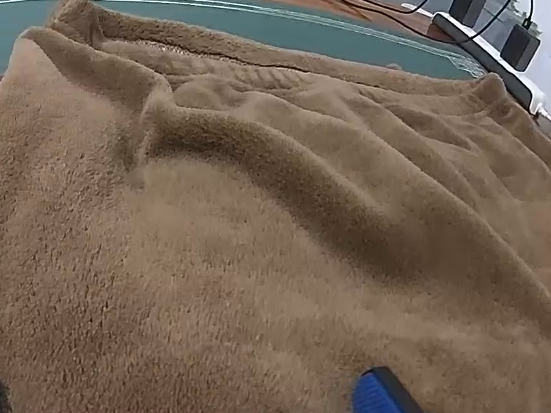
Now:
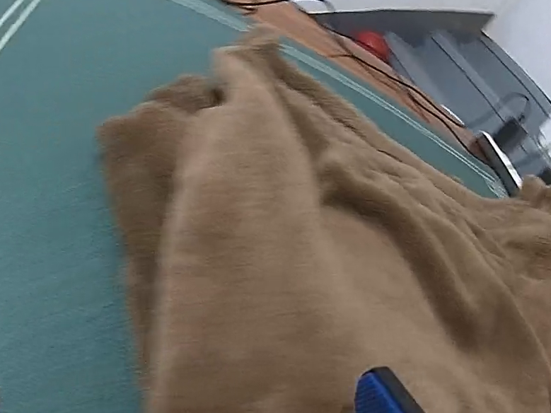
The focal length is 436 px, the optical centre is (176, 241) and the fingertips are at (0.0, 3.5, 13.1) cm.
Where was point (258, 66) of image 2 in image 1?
[50, 38]
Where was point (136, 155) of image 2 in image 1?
out of view
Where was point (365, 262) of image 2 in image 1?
[190, 211]
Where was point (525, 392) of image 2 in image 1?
[499, 323]
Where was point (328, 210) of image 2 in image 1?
[150, 162]
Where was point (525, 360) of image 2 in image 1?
[494, 277]
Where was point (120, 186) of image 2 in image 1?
out of view
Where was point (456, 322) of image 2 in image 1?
[362, 248]
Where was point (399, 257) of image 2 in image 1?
[253, 187]
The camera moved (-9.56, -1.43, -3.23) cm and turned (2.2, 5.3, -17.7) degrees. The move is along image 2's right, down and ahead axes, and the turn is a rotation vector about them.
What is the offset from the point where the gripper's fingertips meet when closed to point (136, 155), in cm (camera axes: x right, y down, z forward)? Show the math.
Same point in image 1: out of view, so can't triangulate
Depth ≈ 19.4 cm
Right of the camera = (x - centre x) · depth / focal length = (136 - 176) · 19.4 / 436 = -1.8 cm
Down from the camera = (y - centre y) · depth / focal length = (155 - 241) · 19.4 / 436 = -3.8 cm
Offset = (right, down, depth) - fingertips = (-1.8, -3.8, 19.4) - (0.0, 3.5, 13.1) = (-1.8, -7.3, 6.3) cm
Between the fingers? no
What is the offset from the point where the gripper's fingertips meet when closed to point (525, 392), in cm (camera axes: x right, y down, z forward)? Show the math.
Same point in image 1: (499, 323)
Lens distortion: too large to triangulate
Depth ≈ 17.1 cm
Right of the camera ≈ 19.2 cm
Down from the camera ≈ 8.3 cm
Offset = (right, down, depth) - fingertips = (19.2, 8.3, 17.1) - (0.0, 3.5, 13.1) = (19.2, 4.8, 4.0) cm
Between the fingers? no
